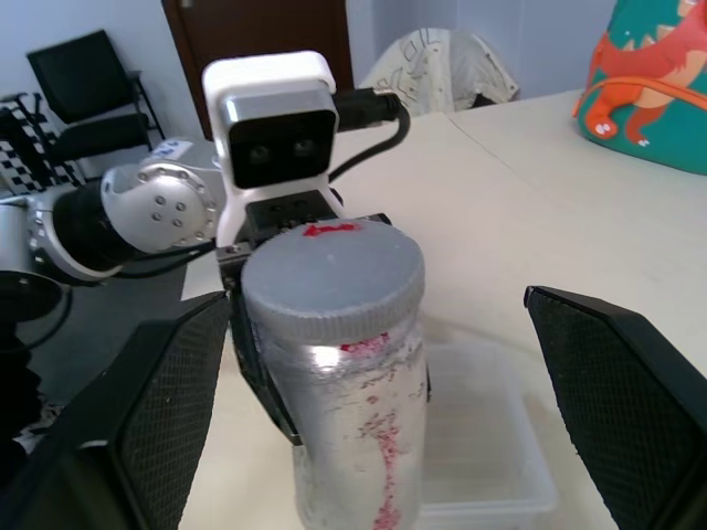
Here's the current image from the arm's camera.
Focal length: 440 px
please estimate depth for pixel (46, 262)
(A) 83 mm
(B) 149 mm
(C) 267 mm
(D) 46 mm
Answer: (C)
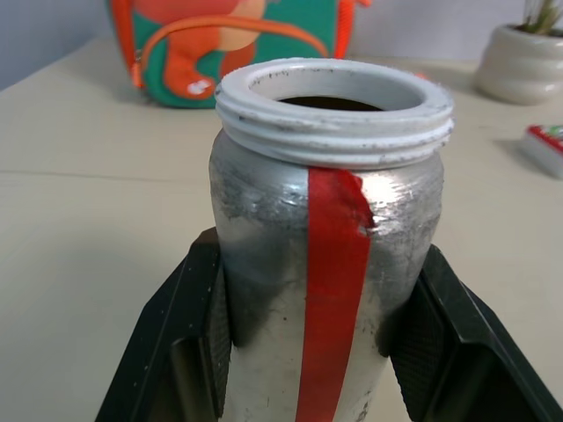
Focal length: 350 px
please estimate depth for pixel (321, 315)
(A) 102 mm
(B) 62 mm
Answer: (B)
